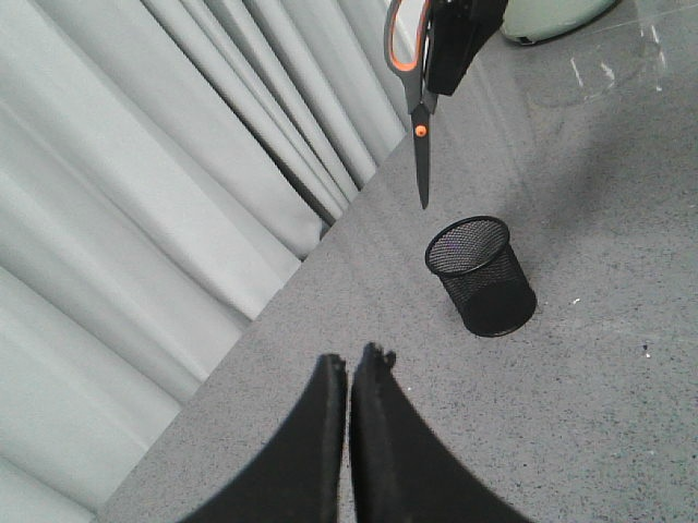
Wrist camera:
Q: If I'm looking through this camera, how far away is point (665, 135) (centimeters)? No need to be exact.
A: 67 centimeters
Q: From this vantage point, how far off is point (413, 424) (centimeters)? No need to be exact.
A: 8 centimeters
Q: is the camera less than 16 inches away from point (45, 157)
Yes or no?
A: No
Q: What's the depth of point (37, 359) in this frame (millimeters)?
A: 599 millimeters
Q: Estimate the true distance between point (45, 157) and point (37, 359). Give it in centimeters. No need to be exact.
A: 23 centimeters
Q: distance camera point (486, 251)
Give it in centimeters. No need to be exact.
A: 55 centimeters
